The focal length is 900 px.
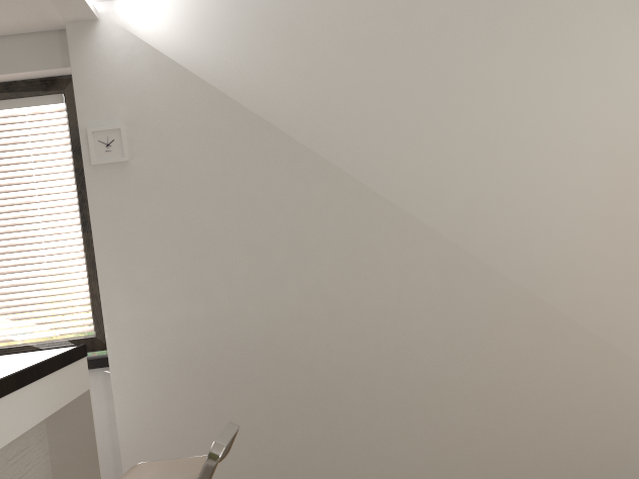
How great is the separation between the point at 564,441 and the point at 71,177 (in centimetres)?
288

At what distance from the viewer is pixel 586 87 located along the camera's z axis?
4549 millimetres

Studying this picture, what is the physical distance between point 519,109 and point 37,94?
247 centimetres

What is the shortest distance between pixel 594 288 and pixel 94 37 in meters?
2.78

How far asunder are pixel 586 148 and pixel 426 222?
899 mm

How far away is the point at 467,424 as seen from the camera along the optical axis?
14.7 feet

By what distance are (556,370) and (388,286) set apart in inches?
37.6

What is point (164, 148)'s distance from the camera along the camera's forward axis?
444 cm

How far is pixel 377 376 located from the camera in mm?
4458

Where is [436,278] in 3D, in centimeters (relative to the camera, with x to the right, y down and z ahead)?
(59, 20, 448)

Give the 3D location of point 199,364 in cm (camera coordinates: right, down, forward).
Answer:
(-59, 62, 441)

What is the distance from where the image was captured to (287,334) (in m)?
4.44

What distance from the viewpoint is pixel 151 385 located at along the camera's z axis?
14.4ft

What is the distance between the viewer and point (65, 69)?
15.0 ft

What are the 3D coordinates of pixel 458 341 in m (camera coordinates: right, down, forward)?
(0.70, 0.51, 4.48)

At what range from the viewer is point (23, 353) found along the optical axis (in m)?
3.83

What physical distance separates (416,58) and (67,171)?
6.20ft

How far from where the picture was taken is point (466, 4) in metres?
4.53
